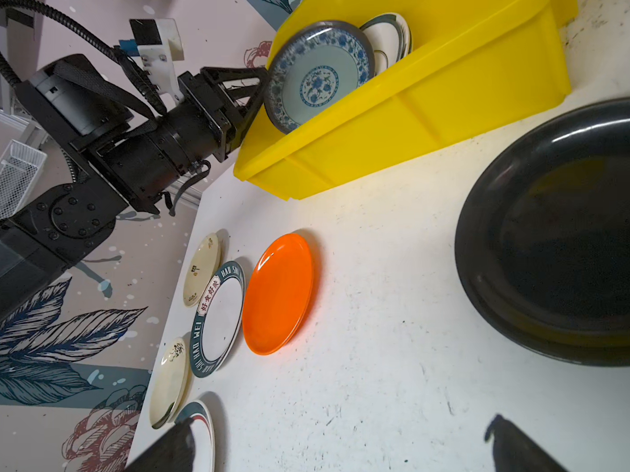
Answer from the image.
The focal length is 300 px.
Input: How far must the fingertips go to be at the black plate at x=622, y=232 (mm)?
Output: 193
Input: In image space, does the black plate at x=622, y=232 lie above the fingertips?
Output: yes
